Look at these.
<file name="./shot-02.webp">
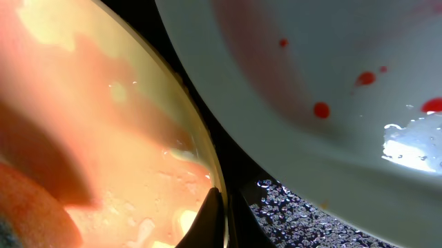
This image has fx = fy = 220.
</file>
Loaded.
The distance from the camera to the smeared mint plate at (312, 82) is 0.068 meters.
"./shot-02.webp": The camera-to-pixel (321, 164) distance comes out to 0.073 meters.
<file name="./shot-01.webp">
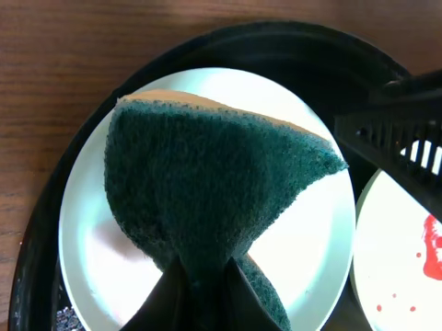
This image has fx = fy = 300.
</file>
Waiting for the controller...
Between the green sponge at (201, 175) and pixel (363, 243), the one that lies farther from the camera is pixel (363, 243).
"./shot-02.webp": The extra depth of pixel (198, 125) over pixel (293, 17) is 0.024 meters.
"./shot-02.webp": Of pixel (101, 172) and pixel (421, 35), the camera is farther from pixel (101, 172).
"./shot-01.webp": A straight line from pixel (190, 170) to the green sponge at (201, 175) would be 0.003 meters long.
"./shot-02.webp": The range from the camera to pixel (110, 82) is 0.088 meters.
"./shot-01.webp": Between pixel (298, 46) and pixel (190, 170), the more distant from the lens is pixel (298, 46).
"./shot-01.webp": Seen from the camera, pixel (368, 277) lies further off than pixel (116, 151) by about 0.147 meters.
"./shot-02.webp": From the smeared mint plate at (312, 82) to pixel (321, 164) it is 0.027 meters.
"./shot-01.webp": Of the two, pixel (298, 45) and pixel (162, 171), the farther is pixel (298, 45).
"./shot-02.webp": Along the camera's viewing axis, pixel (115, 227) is 0.126 meters out.
